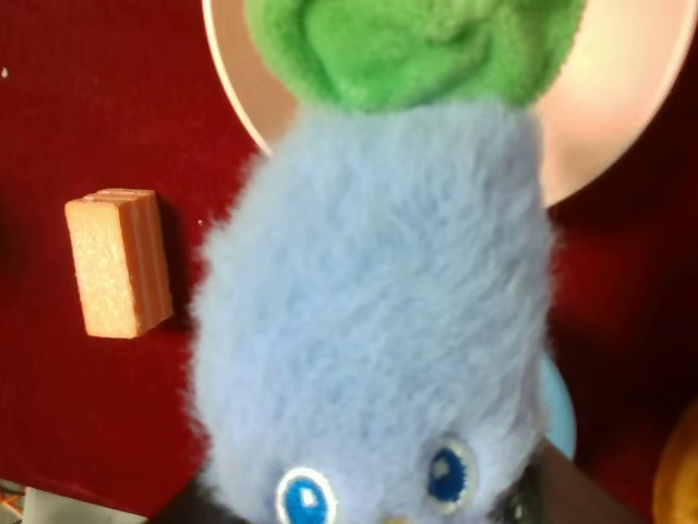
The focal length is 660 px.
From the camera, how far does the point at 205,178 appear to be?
0.311 m

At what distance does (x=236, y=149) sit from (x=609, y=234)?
0.168 meters

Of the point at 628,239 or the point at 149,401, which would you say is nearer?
the point at 628,239

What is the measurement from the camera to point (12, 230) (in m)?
0.341

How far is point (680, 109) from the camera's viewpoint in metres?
0.263

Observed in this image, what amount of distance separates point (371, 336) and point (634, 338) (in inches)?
9.93

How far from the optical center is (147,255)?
310mm

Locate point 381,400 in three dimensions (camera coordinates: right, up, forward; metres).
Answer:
(0.003, -0.015, 0.073)

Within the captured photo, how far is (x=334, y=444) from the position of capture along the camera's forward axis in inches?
2.88

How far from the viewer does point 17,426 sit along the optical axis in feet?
1.255

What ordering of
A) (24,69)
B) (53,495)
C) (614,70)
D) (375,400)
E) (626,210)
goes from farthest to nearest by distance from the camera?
(53,495), (24,69), (626,210), (614,70), (375,400)

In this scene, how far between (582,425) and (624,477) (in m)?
0.032

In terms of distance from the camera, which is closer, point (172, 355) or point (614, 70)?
point (614, 70)

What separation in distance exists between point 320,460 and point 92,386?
0.324m

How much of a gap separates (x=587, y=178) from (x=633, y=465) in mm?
169

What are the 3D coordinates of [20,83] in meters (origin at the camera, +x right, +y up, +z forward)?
(-0.155, 0.084, 0.314)

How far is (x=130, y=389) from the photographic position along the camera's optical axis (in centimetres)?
35.9

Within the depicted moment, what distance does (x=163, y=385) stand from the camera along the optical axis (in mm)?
355

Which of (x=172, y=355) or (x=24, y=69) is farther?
(x=172, y=355)

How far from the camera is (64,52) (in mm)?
305

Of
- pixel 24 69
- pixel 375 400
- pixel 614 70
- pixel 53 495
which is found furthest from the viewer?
pixel 53 495

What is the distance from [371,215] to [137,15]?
0.848ft

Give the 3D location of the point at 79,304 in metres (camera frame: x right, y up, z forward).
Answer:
(-0.141, -0.022, 0.348)
